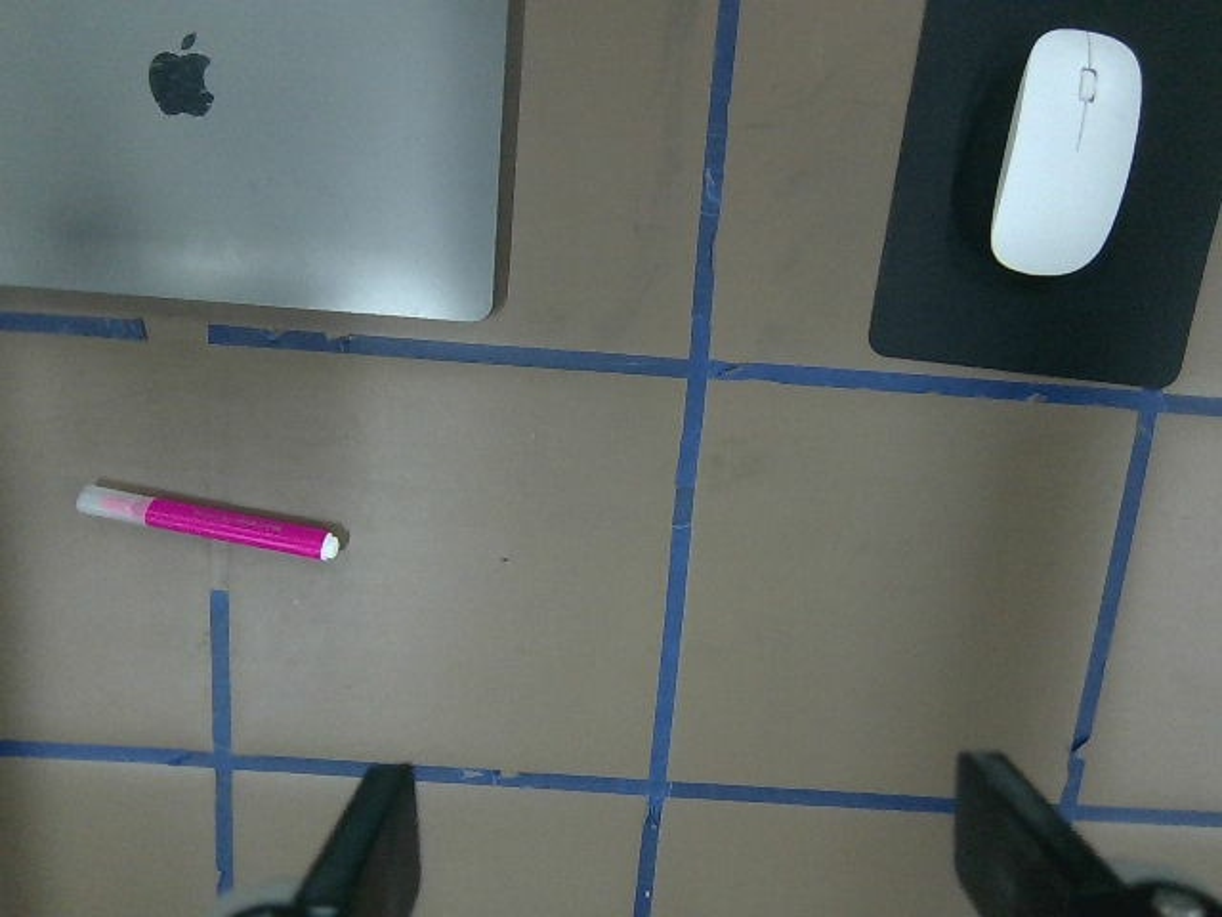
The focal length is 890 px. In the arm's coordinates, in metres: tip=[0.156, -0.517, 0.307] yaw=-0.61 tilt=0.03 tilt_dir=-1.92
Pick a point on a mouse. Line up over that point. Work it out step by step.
Mouse: pixel (1075, 119)
Where the gripper would land: (634, 484)
Gap right in the picture ≈ 0.207 m
Gap up in the picture ≈ 0.174 m
Picture right, in the arm's axes = (cos(yaw), sin(yaw)) = (cos(-0.61), sin(-0.61)) = (0.820, -0.573)
Picture up, in the arm's axes = (-sin(yaw), cos(yaw)) = (0.573, 0.820)
Move = gap right × picture right + gap up × picture up = 0.207 × (0.820, -0.573) + 0.174 × (0.573, 0.820) = (0.269, 0.024) m
Goal = tip + move = (0.156, -0.517) + (0.269, 0.024) = (0.425, -0.493) m
Length of the move = √(0.269² + 0.024²) = 0.270 m
Already lined up (within 0.02 m)? 0.270 ≥ 0.02, so no
